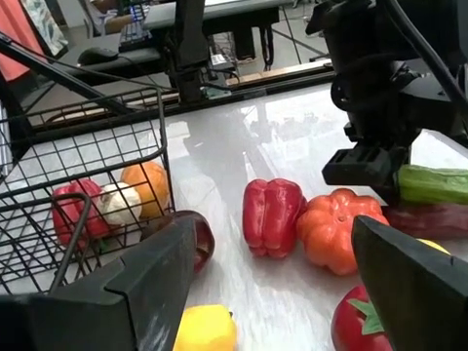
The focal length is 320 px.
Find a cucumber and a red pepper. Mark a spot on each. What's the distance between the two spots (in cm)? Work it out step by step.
Cucumber: pixel (430, 185), depth ≈ 31.3 cm
Red pepper: pixel (274, 200), depth ≈ 32.0 cm
Offset across the image ≈ 15.5 cm
Depth offset = 32.0 − 31.3 = 0.7 cm
Total distance = √(offset across the image² + depth offset²) = √(15.5² + 0.7²) = 15.5 cm
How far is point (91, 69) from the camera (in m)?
0.992
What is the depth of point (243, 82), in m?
0.796
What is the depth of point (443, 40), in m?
0.223
